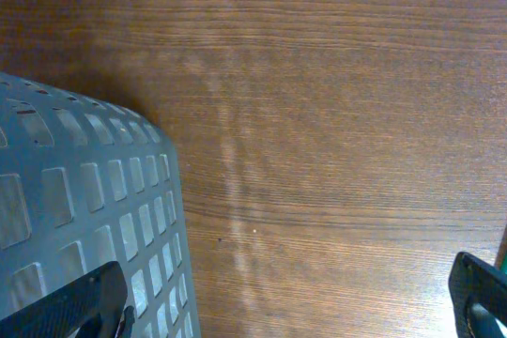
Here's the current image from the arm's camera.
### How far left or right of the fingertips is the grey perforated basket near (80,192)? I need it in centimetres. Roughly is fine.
left: 10

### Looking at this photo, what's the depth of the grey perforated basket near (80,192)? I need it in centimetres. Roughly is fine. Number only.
15

